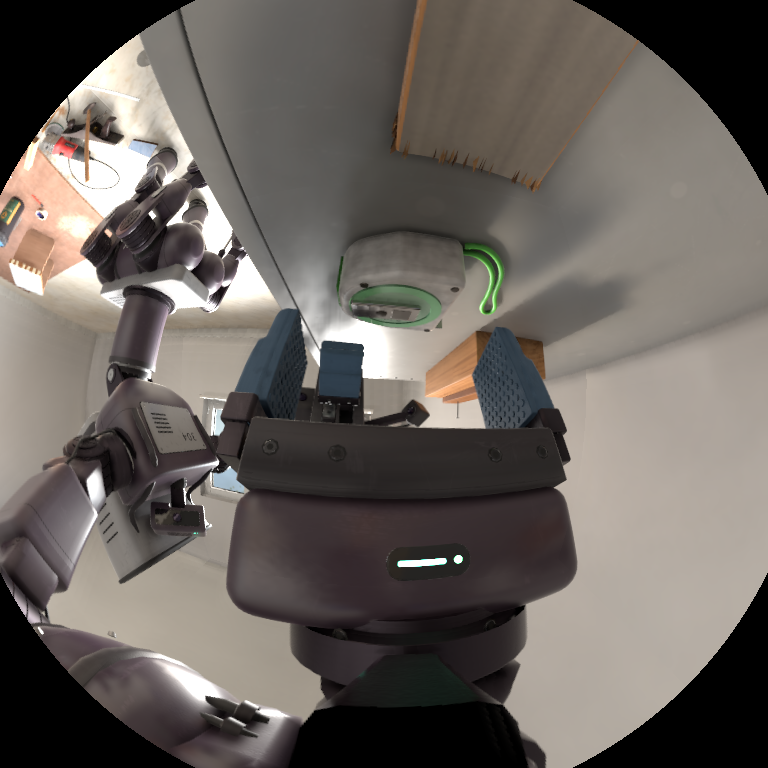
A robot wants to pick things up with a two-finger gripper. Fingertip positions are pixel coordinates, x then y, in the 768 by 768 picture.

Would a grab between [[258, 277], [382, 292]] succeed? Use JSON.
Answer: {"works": false, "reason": "finger_hits_object"}

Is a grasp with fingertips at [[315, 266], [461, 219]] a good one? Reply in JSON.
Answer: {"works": false, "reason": "slips"}

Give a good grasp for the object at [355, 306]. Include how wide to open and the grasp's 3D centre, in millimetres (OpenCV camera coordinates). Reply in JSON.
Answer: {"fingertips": [[331, 277], [469, 239]], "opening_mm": 90, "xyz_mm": [4, -71, 133]}

